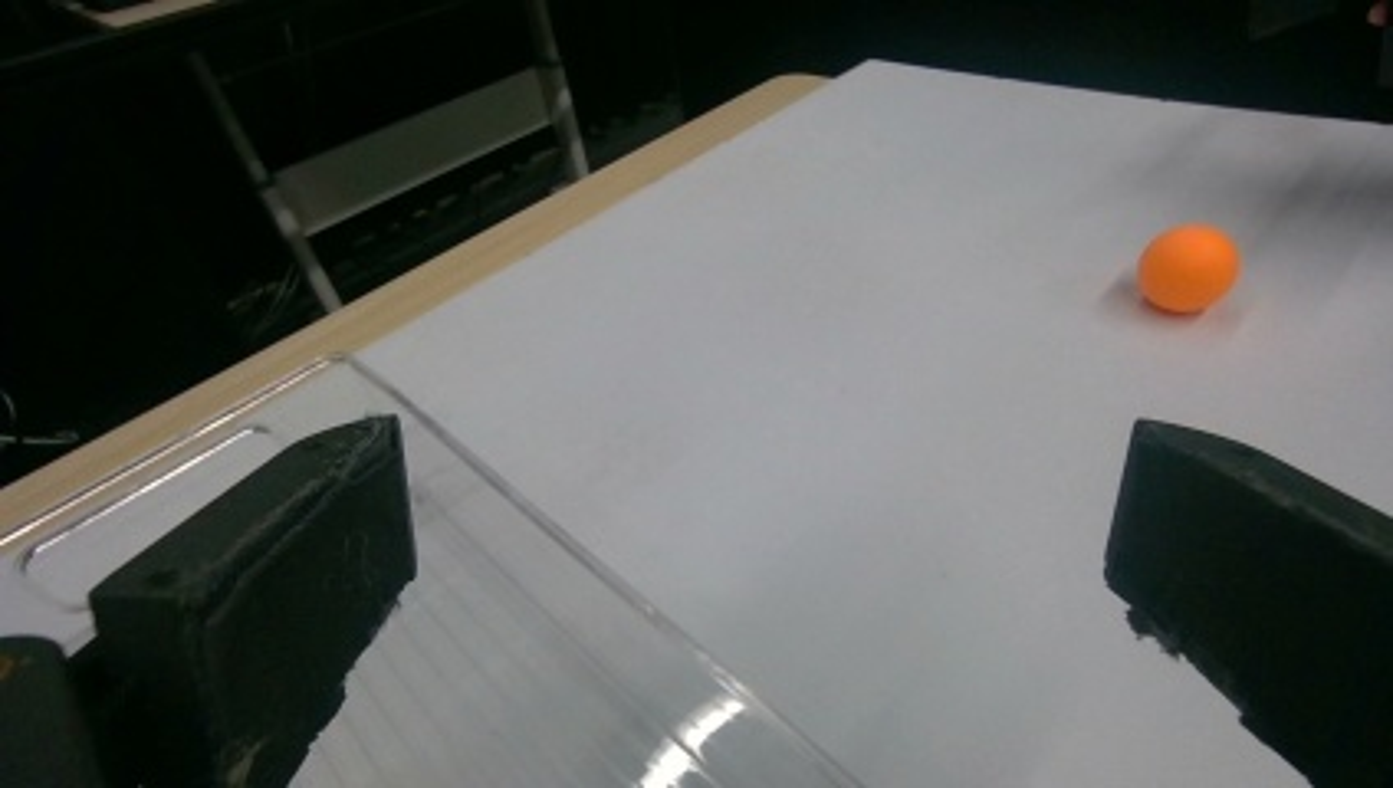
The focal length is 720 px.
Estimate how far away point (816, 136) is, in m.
0.555
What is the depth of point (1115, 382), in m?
0.319
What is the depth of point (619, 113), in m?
2.362
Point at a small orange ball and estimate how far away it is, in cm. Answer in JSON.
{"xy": [1190, 264], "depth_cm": 32.2}
